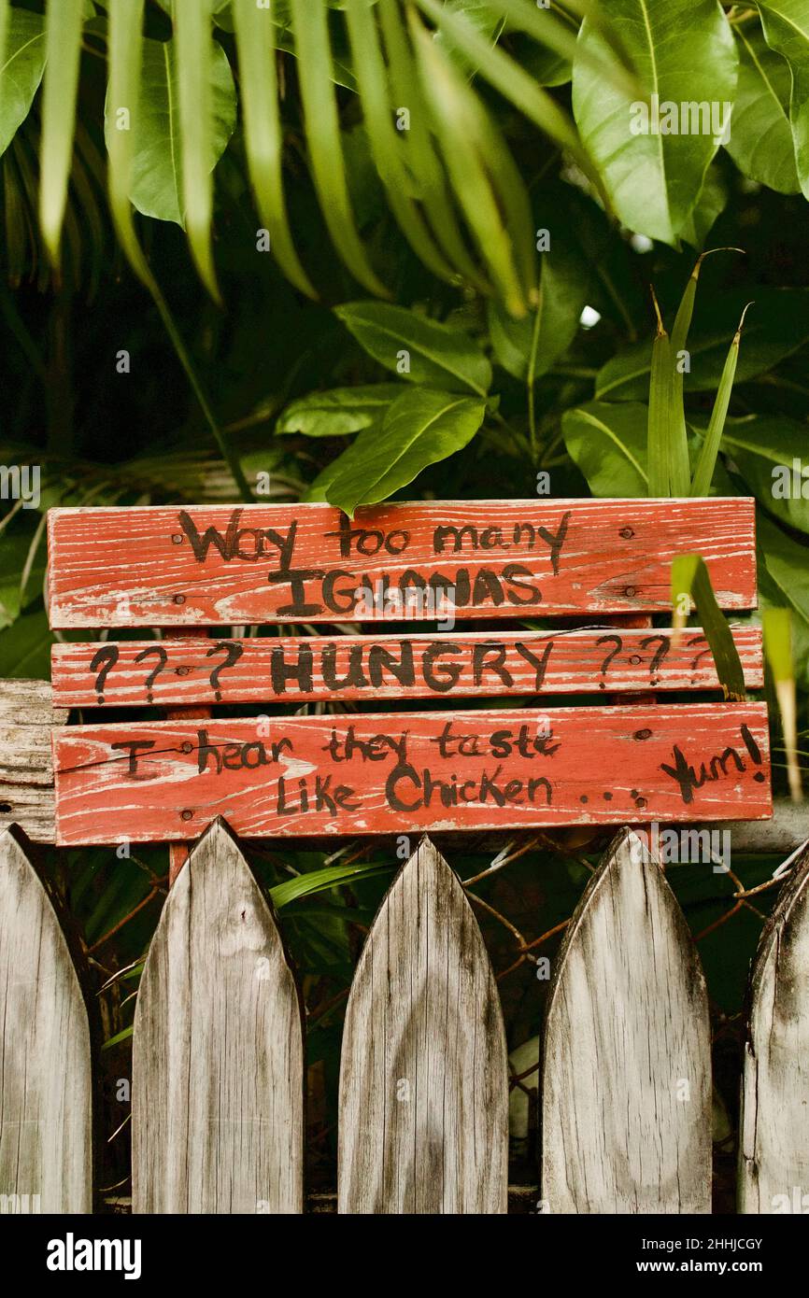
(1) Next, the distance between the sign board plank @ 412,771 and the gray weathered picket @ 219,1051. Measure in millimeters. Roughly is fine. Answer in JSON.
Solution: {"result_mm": 262}
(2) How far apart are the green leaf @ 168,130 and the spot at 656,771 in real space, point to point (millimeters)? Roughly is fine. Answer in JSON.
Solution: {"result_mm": 640}
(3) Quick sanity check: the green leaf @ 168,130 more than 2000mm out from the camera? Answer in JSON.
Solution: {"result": false}
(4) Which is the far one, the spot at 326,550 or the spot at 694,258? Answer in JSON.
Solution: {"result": "spot at 694,258"}
